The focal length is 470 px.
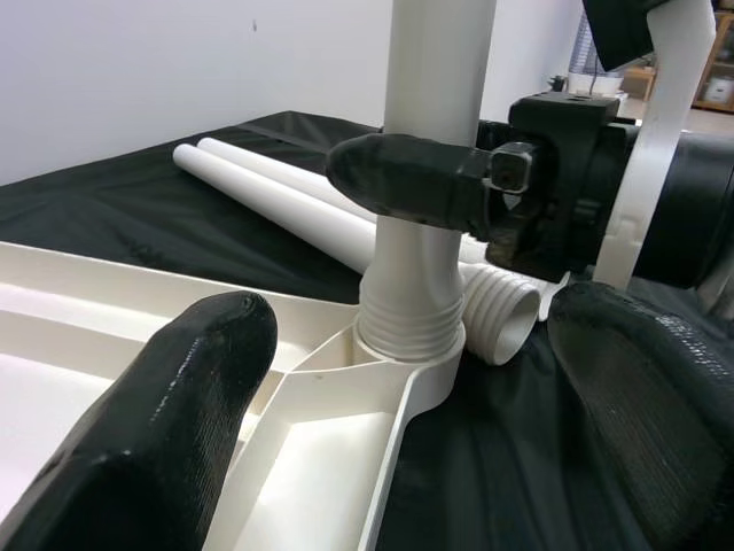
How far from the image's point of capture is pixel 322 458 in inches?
7.83

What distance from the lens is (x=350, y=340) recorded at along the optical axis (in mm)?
234

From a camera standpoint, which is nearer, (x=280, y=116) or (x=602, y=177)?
(x=602, y=177)

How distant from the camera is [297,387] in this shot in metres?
0.21

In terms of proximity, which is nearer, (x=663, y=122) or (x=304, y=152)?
(x=663, y=122)

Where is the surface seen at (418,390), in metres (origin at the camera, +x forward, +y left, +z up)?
(0.220, -0.022, -0.054)

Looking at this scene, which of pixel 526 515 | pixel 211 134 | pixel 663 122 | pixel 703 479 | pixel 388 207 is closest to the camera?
pixel 703 479

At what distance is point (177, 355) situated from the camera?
0.07 m

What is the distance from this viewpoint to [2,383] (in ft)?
0.75

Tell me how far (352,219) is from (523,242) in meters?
0.19

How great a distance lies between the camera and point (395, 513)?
0.20 m

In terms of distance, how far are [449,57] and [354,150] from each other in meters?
0.04

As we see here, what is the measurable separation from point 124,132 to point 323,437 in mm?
474

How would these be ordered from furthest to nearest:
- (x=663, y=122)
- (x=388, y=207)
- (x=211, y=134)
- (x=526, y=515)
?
(x=211, y=134) > (x=526, y=515) > (x=388, y=207) > (x=663, y=122)

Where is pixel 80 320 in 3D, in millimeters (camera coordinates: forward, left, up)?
(269, 169, -25)

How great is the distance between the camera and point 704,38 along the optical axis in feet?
0.37

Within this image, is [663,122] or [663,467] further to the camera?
[663,122]

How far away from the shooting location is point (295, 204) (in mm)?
358

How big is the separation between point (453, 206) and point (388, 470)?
11.0 cm

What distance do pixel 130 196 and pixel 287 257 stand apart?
0.643ft

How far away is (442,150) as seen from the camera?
0.14 m

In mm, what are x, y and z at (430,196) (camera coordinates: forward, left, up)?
(143, -18, 25)
